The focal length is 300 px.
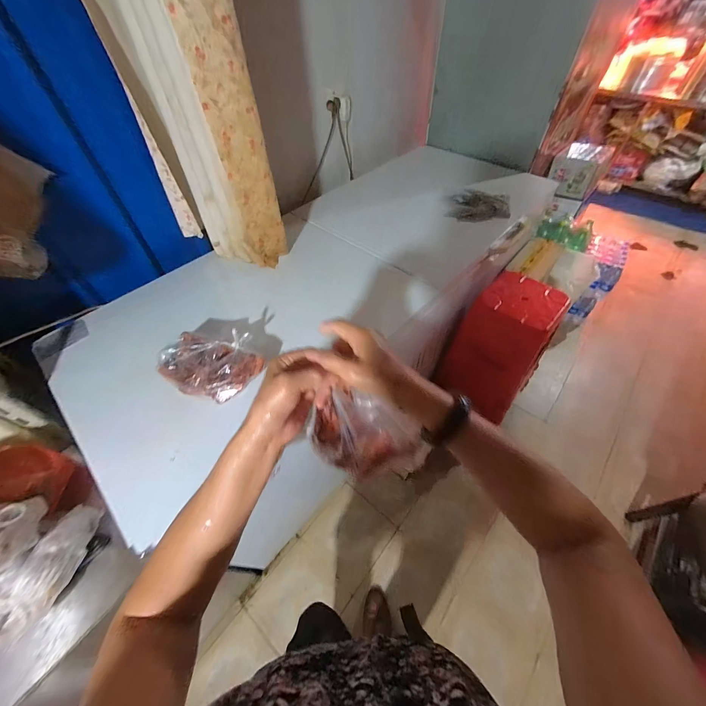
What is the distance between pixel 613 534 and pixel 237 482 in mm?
364

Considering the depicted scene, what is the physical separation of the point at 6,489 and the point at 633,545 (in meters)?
2.150

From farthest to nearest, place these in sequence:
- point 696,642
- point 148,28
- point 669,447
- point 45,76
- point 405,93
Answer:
point 405,93 > point 669,447 > point 696,642 > point 45,76 > point 148,28

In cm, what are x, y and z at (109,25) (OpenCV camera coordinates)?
(-64.4, -86.7, 78.9)

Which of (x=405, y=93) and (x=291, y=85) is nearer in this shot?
(x=291, y=85)

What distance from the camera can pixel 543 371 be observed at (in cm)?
192.5

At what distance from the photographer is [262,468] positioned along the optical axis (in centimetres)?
32.4

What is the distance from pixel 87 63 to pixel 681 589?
7.572ft

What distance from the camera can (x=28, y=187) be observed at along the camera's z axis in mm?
834

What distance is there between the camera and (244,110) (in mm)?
735

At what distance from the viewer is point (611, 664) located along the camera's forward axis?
0.209m

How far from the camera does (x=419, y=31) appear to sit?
5.259 feet

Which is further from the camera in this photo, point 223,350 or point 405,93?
point 405,93

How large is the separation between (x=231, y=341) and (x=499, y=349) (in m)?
0.950

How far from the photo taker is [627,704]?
0.626 feet

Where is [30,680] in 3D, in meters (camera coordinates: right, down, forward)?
(-0.581, 0.589, 0.536)

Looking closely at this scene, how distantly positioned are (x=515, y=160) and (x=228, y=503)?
1.972 m

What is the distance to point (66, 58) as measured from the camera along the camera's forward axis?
30.86 inches

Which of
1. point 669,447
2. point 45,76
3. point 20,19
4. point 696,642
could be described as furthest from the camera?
point 669,447

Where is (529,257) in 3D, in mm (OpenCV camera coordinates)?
(875, -471, 1475)

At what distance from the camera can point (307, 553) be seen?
4.412ft

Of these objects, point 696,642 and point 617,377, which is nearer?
point 696,642

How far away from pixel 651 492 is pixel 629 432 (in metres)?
0.305
